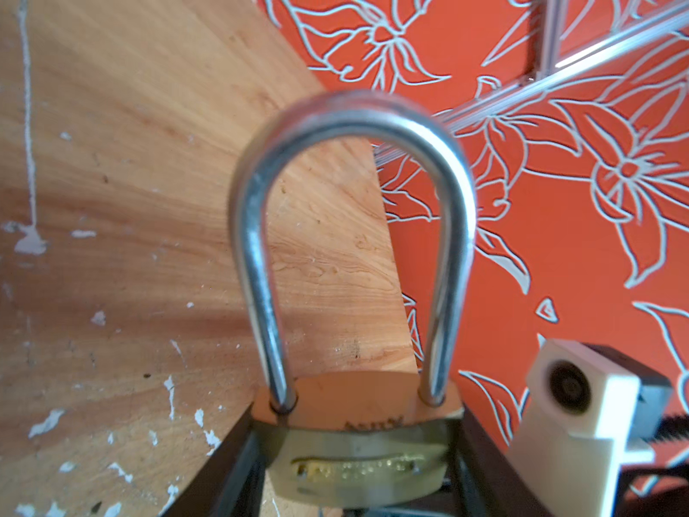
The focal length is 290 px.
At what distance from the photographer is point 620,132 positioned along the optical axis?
52.4 centimetres

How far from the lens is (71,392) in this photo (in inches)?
5.58

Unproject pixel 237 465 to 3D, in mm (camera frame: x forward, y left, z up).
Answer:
(74, 26, -47)

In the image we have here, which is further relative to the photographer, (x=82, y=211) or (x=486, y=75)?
(x=486, y=75)

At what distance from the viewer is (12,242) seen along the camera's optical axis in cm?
13.6

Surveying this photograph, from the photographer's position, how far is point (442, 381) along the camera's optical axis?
7.6cm

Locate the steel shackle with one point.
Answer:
[350,116]

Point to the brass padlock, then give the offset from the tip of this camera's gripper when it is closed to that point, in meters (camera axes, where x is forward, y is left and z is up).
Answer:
[354, 451], offset (-0.020, 0.000, 0.001)

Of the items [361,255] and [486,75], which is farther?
[486,75]

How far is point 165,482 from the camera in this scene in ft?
0.54

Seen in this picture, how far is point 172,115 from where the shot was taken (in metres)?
0.23

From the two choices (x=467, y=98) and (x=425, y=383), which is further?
(x=467, y=98)

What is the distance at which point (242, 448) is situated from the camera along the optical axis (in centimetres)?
7.6

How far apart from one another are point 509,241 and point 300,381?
625mm

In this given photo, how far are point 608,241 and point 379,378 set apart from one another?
638mm

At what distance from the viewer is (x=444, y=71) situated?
22.37 inches

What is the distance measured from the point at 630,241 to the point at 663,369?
7.87 inches

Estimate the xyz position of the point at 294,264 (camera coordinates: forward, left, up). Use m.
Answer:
(0.314, 0.052, -0.006)

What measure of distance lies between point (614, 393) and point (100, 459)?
0.23 metres
